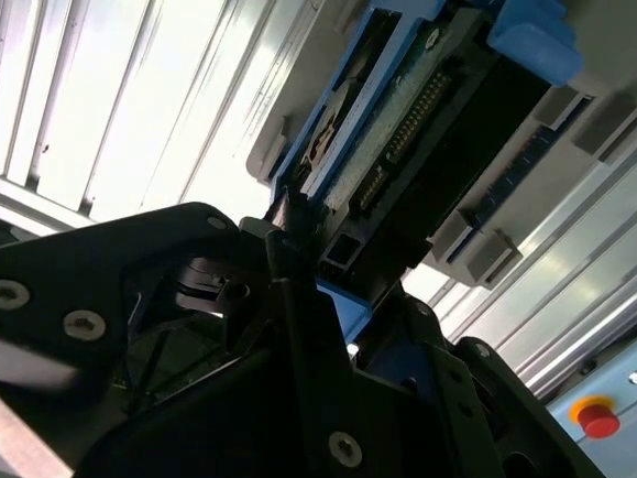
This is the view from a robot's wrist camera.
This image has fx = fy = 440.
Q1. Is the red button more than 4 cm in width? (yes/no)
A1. no

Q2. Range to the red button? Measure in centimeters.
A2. It's roughly 36.4 cm from the lens.

